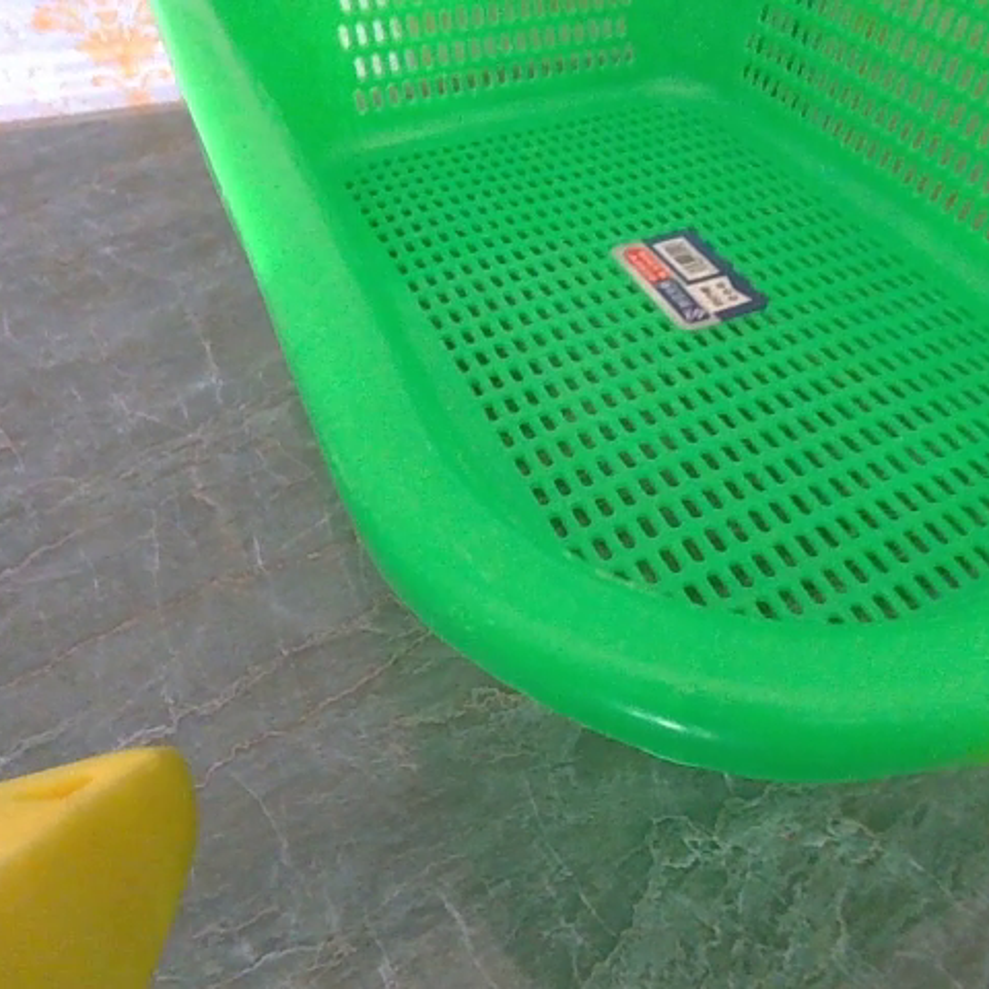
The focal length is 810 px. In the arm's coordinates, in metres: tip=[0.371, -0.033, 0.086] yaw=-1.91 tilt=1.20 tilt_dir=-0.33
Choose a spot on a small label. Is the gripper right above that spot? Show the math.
Small label: pixel (699, 289)
Spot straight below the gripper: (602, 951)
Offset right in the picture ~ 0.034 m
Offset up in the picture ~ 0.200 m
Picture right, in the arm's axes = (cos(yaw), sin(yaw)) = (cos(-1.91), sin(-1.91)) = (-0.333, -0.943)
Picture up, in the arm's axes = (-sin(yaw), cos(yaw)) = (0.943, -0.333)
Move = offset right * picture right + offset up * picture up = 0.034 * (-0.333, -0.943) + 0.200 * (0.943, -0.333) = (0.177, -0.099) m
New position = tip + move = (0.371, -0.033) + (0.177, -0.099) = (0.548, -0.132) m
Distance to move = sqrt(0.177**2 + (-0.099)**2) = 0.203 m
Lined up (within 0.02 m)? 0.203 >= 0.02, so no
